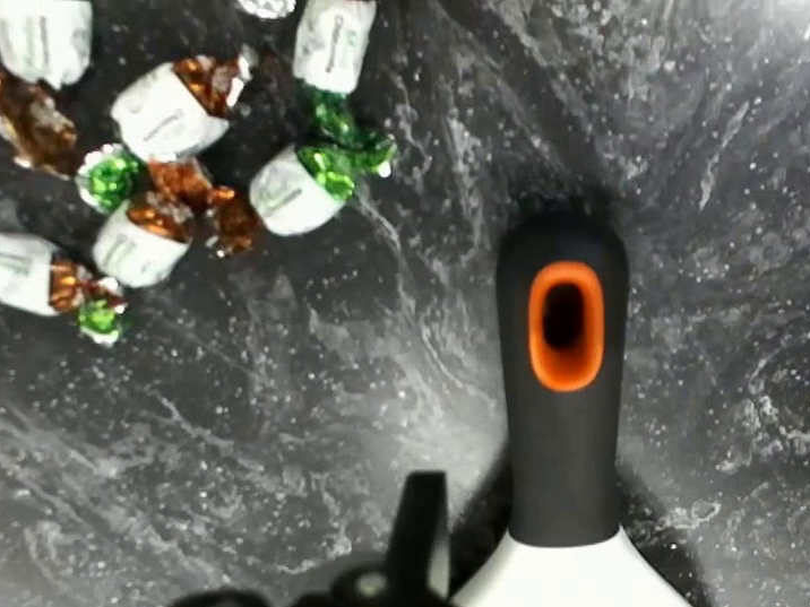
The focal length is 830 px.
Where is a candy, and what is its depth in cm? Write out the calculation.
Position in the image: (20, 269)
Opposite edges: (10, 305), (34, 236)
Apparent size = √((34 − 10)² + (305 − 236)²) = 73 px
Actual size ≈ 2.0 cm
Distance from the camera = focal length × actual size / apparent size = 830 × 2.0 / 73 = 22.7 cm
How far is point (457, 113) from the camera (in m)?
0.220
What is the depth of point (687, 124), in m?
0.226
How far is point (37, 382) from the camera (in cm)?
25.4
